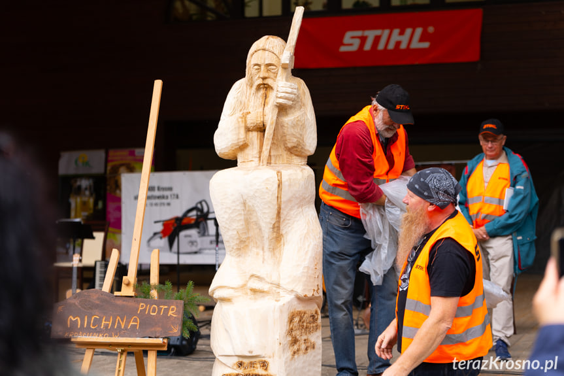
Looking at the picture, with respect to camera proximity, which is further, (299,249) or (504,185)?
(504,185)

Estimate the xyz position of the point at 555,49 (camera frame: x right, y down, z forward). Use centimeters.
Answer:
(374, -189, 1634)

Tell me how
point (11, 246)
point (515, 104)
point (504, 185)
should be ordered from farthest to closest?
point (515, 104) > point (504, 185) > point (11, 246)

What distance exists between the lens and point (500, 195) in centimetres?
927

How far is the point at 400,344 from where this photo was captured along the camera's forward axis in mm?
4789

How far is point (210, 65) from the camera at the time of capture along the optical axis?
18.6m

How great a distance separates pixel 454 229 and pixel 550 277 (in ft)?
8.83

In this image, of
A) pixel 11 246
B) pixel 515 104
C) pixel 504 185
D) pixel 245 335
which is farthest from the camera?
pixel 515 104

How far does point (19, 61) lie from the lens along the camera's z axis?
65.8 ft

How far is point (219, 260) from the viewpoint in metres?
14.1

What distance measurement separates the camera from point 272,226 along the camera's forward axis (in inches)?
239

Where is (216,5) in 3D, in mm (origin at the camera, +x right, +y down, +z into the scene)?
(-1024, -2857, 18750)

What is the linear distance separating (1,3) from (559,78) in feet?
30.8

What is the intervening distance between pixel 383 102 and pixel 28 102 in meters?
13.8

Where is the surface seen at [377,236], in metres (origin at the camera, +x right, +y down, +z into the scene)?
(0.58, 0.29, 7.25)

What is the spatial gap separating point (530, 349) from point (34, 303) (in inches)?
315

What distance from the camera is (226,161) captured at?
64.5 ft

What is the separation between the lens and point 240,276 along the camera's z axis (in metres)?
6.08

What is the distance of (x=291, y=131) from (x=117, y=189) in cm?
1329

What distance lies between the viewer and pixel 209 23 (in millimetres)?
18516

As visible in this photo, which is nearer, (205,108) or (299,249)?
(299,249)

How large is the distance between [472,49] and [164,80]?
17.1 feet
